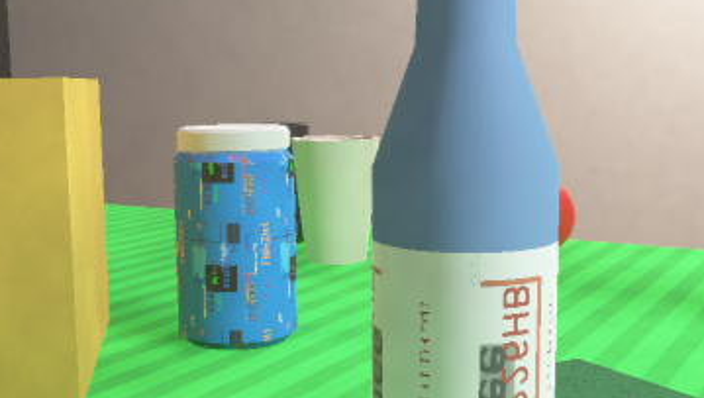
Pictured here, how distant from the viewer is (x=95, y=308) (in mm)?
567

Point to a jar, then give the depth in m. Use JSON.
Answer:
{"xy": [234, 236], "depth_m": 0.573}

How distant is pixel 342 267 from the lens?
85.2cm

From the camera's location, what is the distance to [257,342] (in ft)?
1.920

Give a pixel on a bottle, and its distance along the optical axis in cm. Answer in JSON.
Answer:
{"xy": [463, 273], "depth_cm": 28.3}

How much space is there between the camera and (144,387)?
1.692 feet

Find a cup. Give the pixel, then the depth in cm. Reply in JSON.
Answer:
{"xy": [334, 195], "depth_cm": 85.1}

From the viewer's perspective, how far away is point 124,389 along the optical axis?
512mm

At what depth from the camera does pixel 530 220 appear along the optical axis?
0.286 metres

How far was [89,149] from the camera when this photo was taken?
567 millimetres
